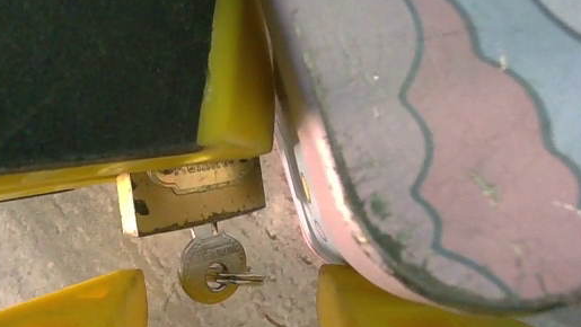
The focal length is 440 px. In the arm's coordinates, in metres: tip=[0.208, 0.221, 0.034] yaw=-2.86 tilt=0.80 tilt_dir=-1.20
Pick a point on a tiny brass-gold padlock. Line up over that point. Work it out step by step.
Tiny brass-gold padlock: pixel (193, 199)
Going straight down, the gripper lands at: (232, 288)
Gap right in the picture ≈ -0.006 m
Gap up in the picture ≈ 0.016 m
Picture right, in the arm's axes = (cos(yaw), sin(yaw)) = (cos(-2.86), sin(-2.86)) = (-0.961, -0.278)
Picture up, in the arm's axes = (-sin(yaw), cos(yaw)) = (0.278, -0.961)
Move = gap right × picture right + gap up × picture up = -0.006 × (-0.961, -0.278) + 0.016 × (0.278, -0.961) = (0.010, -0.014) m
New position = tip + move = (0.208, 0.221) + (0.010, -0.014) = (0.218, 0.207) m
Length of the move = √(0.010² + (-0.014)²) = 0.017 m
Lined up already (within 0.02 m)? 0.017 < 0.02, so yes
